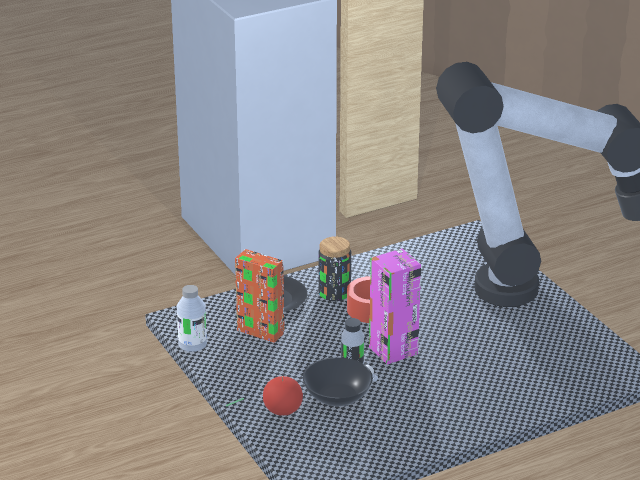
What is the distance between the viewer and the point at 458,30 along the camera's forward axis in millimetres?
6034

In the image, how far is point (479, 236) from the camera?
11.730 ft

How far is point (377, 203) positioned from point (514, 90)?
6.570ft

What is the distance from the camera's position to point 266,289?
3382 mm

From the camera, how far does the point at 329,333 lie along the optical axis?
3467 mm

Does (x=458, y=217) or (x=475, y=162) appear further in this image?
(x=458, y=217)

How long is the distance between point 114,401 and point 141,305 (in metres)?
0.456

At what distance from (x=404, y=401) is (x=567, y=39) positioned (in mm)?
2786

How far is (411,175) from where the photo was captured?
210.99 inches

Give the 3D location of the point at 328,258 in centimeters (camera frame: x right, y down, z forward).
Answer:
(1.7, 3.8, 351.2)

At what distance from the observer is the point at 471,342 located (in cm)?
343.9

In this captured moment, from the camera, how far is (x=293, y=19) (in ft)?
15.292

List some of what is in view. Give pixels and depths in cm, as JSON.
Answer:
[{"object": "bottle", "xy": [191, 320], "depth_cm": 337.4}]

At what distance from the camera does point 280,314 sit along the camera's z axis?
3.429 metres

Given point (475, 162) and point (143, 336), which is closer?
point (475, 162)

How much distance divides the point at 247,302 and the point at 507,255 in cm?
53.4

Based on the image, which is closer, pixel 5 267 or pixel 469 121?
pixel 469 121

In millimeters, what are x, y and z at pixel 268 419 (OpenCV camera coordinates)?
(-96, 335, 3224)
